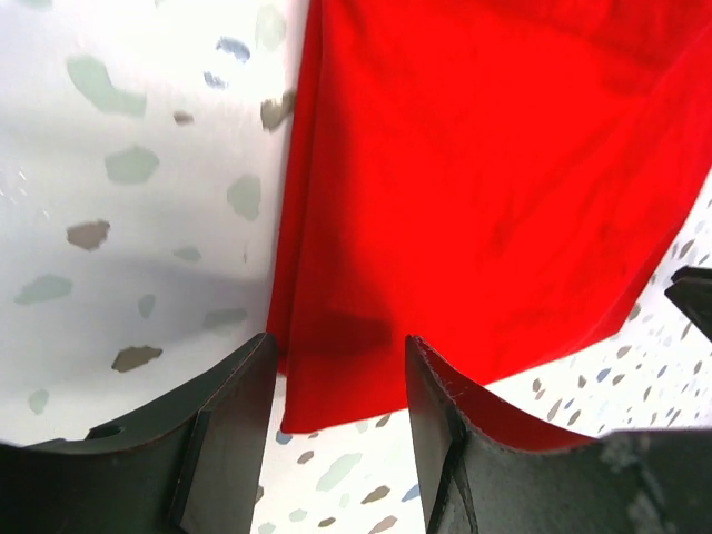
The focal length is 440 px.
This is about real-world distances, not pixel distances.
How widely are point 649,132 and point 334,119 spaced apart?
192 mm

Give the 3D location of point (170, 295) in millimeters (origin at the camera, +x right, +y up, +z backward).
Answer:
(-64, -8, -143)

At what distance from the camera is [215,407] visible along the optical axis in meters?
0.084

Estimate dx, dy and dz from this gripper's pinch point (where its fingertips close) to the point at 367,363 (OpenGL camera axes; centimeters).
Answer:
(1.0, -1.6, -4.0)

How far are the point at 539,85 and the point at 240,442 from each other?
0.182 m

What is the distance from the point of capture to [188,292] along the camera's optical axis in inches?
5.76

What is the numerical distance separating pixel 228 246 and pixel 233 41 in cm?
6.3

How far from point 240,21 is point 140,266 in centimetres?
8.0

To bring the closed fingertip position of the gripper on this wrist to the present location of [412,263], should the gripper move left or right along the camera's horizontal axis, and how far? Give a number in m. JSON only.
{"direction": "right", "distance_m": 0.029}

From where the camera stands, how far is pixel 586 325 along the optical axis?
26.7 centimetres

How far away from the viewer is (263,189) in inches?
5.78

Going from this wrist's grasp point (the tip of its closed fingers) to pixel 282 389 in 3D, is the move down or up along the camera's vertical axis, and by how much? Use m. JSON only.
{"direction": "down", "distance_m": 0.026}

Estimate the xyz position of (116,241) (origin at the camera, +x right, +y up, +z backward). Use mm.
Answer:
(-74, 9, -129)

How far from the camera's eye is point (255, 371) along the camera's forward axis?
0.377 feet

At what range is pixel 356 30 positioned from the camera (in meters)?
0.139

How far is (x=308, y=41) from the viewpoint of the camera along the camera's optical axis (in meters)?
0.135

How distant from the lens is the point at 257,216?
0.490ft

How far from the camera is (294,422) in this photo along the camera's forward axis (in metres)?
0.180

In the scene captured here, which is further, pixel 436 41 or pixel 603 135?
pixel 603 135

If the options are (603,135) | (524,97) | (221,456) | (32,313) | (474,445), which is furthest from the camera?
(603,135)

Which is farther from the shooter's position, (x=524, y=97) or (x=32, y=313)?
(x=524, y=97)

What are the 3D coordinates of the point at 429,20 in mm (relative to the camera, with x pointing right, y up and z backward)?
(24, 88, -152)

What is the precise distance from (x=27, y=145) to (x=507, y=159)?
172 mm

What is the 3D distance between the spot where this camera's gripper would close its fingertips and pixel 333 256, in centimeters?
3.3

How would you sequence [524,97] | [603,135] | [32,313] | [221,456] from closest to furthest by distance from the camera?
[221,456] < [32,313] < [524,97] < [603,135]

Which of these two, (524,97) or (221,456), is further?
(524,97)

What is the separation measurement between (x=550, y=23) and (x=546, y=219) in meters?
0.088
